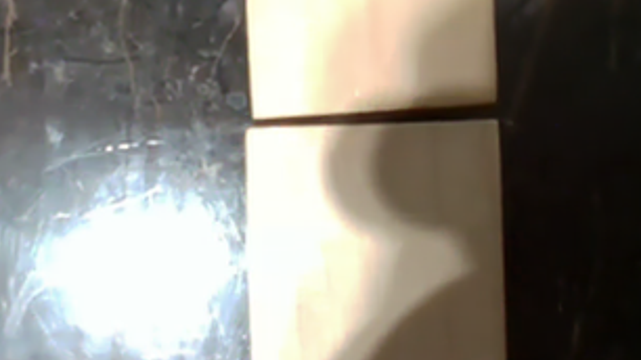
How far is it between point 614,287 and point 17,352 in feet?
0.479

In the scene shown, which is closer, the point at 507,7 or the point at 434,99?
the point at 434,99

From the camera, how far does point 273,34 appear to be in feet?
0.614

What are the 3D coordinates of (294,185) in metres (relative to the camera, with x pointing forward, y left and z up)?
(0.184, 0.005, -0.001)

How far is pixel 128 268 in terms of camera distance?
22.9 cm

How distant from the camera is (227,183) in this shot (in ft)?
0.761

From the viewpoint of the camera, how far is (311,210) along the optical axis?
184mm

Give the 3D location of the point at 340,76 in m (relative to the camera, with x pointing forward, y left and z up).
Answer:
(0.187, -0.004, 0.020)

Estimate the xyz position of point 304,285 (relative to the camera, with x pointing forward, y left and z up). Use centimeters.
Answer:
(18.3, 0.3, -2.0)

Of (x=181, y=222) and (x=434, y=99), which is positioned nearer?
(x=434, y=99)

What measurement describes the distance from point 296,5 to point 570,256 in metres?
0.097

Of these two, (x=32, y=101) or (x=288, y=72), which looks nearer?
(x=288, y=72)

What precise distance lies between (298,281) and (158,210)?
0.060 m

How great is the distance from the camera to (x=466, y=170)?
0.186 meters

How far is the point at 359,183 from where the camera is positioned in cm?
18.5

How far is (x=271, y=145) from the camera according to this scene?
0.184 meters

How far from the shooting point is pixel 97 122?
0.230 metres

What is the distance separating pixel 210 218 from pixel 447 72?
7.3cm

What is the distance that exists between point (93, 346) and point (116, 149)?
0.161 ft

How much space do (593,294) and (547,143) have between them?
3.8 centimetres

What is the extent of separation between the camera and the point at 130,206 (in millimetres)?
230
